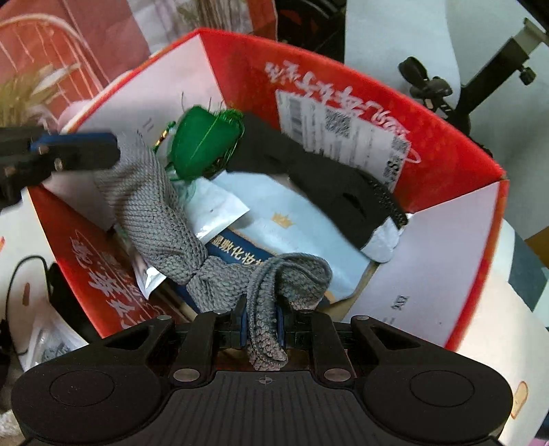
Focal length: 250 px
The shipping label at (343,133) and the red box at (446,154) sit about 0.091 m from each other.
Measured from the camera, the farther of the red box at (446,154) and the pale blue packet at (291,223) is the pale blue packet.
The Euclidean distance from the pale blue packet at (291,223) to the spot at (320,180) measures 0.045 m.
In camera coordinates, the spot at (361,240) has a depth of 0.200 m.
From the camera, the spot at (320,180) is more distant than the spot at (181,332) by 0.131 m.
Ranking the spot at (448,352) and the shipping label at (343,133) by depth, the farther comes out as the shipping label at (343,133).
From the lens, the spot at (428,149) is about 0.149 m away.
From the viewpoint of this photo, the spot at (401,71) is 0.403 m away.
